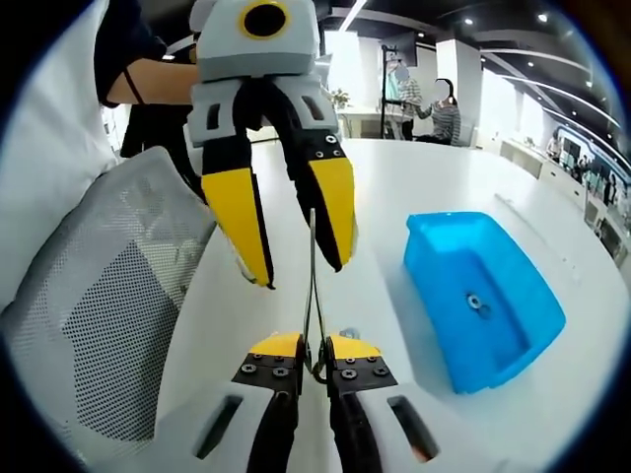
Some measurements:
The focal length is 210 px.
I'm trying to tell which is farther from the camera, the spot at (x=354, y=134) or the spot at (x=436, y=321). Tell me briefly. Probably the spot at (x=354, y=134).
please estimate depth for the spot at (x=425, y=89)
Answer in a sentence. It's roughly 2766 mm from the lens.
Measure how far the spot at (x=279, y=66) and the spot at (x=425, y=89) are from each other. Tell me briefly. Just about 4381 mm.
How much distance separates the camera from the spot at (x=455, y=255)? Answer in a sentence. It's roughly 206 mm from the lens.
